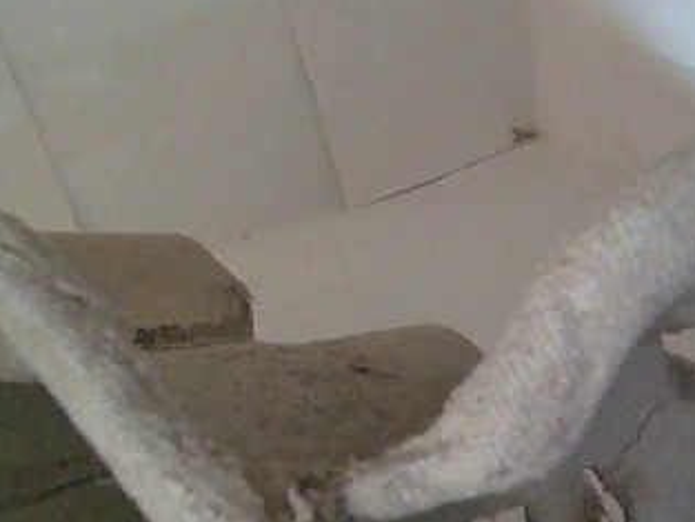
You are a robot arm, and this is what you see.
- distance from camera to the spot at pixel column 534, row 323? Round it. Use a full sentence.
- Along the camera's viewing axis, the spot at pixel column 534, row 323 is 7 cm out.
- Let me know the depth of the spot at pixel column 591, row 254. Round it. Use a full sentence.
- Seen from the camera, the spot at pixel column 591, row 254 lies at a depth of 7 cm.
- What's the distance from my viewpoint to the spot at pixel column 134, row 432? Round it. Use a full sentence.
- The spot at pixel column 134, row 432 is at a depth of 7 cm.
